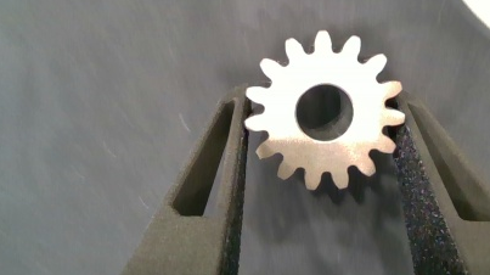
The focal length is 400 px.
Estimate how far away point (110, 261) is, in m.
0.143
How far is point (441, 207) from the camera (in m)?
0.079
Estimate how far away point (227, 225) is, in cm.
7.4
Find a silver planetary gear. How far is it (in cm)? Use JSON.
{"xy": [324, 68], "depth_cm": 10.8}
